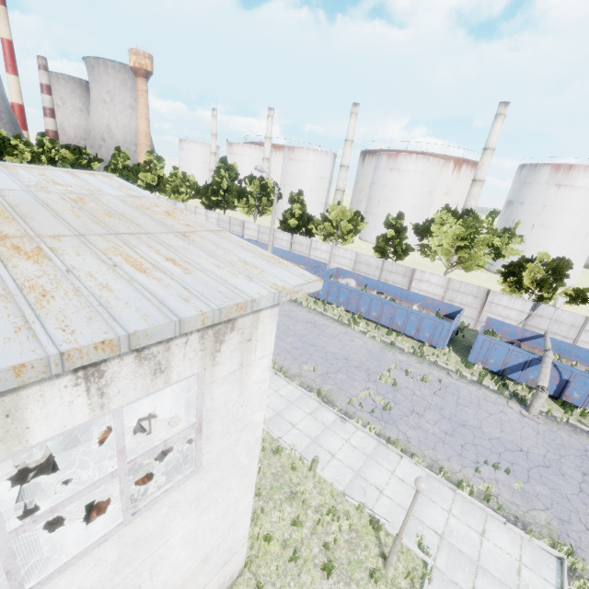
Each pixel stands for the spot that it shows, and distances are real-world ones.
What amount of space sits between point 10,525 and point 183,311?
987cm

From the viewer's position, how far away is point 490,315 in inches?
956

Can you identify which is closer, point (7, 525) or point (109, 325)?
point (109, 325)

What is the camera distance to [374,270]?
29.9m

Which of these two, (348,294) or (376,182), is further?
(376,182)

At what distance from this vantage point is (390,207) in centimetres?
5700

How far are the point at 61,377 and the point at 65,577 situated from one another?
2.75 metres

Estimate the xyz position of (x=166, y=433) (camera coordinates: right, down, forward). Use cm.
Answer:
(-377, 409, 864)

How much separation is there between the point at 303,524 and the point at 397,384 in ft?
30.8

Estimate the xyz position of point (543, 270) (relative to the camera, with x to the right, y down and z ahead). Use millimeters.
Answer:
(19125, -1874, 22625)

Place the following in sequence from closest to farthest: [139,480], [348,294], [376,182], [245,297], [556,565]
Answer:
[245,297], [139,480], [556,565], [348,294], [376,182]

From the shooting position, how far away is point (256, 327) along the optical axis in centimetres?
471

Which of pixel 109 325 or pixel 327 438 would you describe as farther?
pixel 327 438

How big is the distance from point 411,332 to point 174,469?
58.8 feet

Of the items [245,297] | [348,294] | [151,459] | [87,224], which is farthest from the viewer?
[348,294]

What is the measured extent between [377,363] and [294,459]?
899cm

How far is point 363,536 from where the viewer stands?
29.2 feet

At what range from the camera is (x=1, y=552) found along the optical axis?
2.89 m

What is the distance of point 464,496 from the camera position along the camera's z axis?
34.6 ft

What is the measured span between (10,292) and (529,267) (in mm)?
28306

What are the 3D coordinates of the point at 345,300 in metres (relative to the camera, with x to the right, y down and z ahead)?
(4.28, 0.50, 24.70)

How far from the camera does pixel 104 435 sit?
862 cm

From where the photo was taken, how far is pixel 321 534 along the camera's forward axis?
878 centimetres
